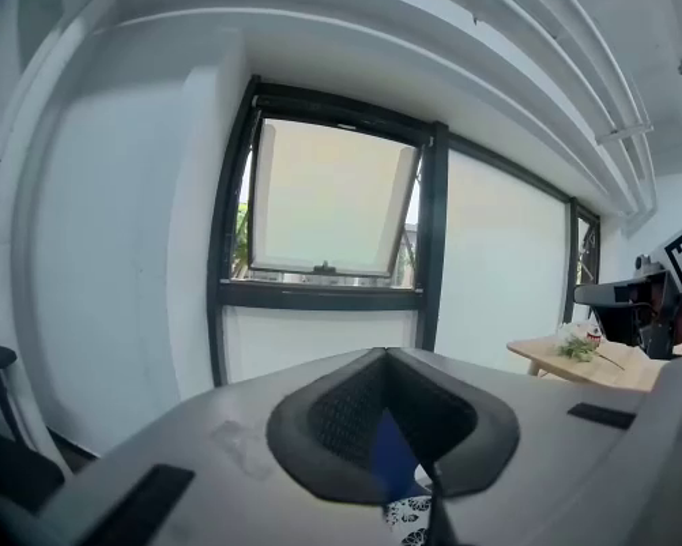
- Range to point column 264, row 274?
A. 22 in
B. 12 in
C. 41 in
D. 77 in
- C
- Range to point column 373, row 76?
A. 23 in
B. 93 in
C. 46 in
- A
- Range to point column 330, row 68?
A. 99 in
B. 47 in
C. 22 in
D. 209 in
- C
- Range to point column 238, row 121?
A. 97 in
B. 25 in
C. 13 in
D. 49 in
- B
